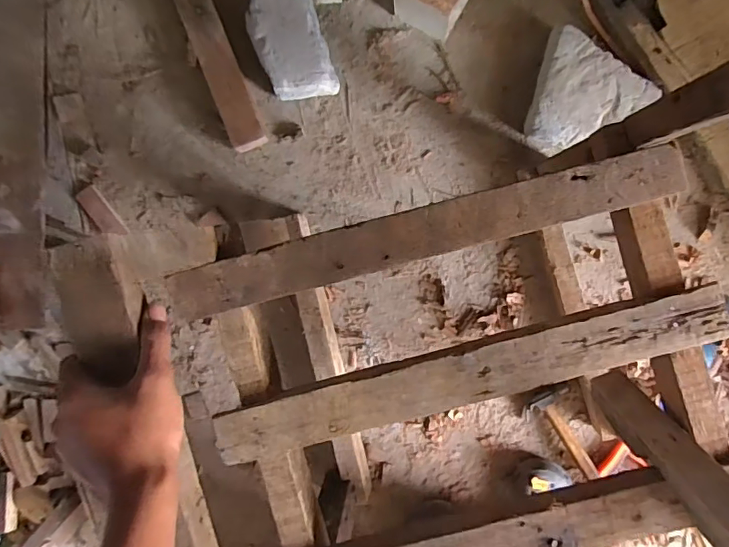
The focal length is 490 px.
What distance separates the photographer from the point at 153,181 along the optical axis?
0.91m

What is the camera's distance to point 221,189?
2.975ft

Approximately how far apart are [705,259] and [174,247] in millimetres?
885

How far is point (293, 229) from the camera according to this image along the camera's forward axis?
0.85m

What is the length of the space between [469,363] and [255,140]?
0.56 metres

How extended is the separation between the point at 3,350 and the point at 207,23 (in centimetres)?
70.9

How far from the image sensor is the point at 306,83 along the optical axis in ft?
2.71

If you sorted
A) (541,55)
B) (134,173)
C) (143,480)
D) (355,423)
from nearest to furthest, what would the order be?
(143,480) → (355,423) → (541,55) → (134,173)

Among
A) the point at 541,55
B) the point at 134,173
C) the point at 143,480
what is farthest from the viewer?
the point at 134,173

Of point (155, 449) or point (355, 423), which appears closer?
point (155, 449)

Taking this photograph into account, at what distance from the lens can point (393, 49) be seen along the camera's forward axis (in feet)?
2.83

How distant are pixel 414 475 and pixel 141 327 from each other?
68.9 centimetres

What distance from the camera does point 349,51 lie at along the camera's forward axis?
869mm

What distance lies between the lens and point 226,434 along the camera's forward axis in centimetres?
57.8

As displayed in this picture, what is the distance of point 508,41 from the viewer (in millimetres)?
833

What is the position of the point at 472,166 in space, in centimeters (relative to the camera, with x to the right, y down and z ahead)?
(19.8, -19.6, 87.7)

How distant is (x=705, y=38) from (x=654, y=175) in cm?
50.6

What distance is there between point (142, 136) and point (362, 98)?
410 millimetres

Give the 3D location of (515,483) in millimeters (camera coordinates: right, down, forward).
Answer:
(276, 380, 903)

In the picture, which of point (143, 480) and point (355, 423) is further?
point (355, 423)

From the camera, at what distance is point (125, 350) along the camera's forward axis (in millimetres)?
378

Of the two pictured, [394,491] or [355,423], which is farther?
[394,491]

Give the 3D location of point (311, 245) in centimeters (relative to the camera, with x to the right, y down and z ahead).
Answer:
(-5.6, -3.1, 53.7)
